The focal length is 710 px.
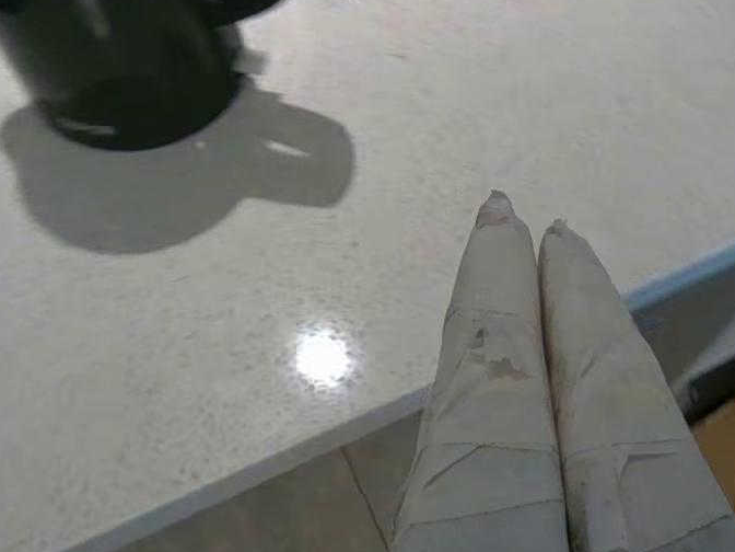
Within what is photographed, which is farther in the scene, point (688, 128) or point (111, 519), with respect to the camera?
point (688, 128)

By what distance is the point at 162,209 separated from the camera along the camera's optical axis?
1.432ft

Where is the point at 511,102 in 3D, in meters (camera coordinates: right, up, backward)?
(0.098, 0.117, -0.470)

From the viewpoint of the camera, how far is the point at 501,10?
0.51m

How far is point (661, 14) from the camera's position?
50.6 centimetres

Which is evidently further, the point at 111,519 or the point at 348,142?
the point at 348,142

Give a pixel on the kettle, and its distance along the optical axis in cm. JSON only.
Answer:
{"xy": [100, 8], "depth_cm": 37.0}

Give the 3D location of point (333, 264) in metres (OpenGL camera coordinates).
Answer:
(-0.019, 0.006, -0.417)

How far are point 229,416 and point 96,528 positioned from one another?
78mm

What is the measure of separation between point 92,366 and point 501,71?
315mm

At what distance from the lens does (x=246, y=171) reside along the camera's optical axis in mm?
448

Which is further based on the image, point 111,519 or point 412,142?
point 412,142

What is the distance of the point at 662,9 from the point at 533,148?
175 mm

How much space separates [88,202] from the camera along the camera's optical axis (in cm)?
43.9

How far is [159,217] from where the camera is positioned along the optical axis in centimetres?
43.4

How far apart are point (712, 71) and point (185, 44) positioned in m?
0.35

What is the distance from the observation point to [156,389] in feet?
1.26

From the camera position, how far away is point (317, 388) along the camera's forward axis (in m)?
0.38
